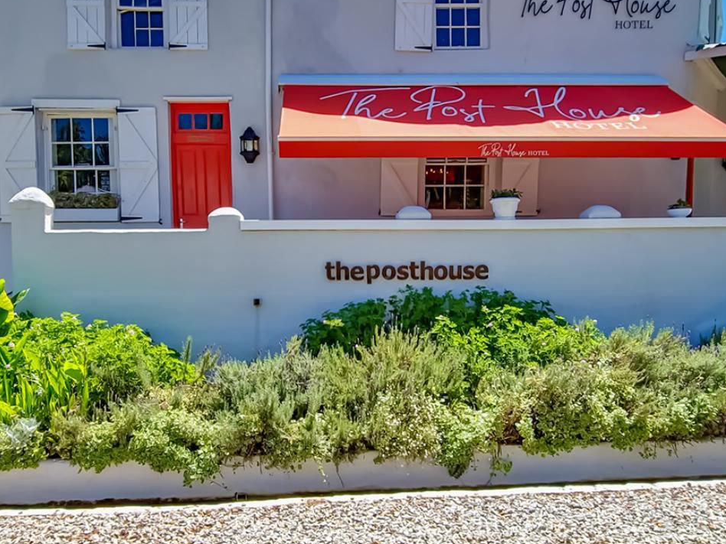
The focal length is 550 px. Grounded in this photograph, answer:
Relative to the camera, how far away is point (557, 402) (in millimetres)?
6429

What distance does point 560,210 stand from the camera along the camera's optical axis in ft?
42.7

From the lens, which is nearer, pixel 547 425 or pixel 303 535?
pixel 303 535

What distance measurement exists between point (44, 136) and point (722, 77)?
590 inches

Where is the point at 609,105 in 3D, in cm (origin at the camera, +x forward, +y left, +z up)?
(1110, -468, 327)

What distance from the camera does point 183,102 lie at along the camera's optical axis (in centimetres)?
1109

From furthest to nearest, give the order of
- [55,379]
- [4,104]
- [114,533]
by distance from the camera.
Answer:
[4,104] → [55,379] → [114,533]

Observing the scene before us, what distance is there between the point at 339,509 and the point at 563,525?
1997 millimetres

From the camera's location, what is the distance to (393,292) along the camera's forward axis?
8993 millimetres

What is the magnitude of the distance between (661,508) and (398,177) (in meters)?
8.06

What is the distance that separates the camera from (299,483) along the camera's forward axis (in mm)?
5875

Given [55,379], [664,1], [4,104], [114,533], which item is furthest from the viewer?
[664,1]

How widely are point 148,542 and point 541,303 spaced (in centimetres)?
657

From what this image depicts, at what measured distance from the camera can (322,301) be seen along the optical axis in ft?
29.0

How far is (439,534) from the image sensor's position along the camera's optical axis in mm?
5093

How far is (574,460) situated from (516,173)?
764 centimetres

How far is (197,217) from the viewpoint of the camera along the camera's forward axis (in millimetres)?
11710

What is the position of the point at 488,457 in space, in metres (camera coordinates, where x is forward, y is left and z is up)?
(6.20, -1.26, -1.93)

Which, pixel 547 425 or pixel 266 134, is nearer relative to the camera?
pixel 547 425

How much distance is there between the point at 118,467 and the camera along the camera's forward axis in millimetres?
5517

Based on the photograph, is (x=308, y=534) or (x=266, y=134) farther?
(x=266, y=134)

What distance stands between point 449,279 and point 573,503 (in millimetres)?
3980

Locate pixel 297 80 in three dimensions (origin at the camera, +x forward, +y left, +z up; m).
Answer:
(11.16, 1.42, 4.05)
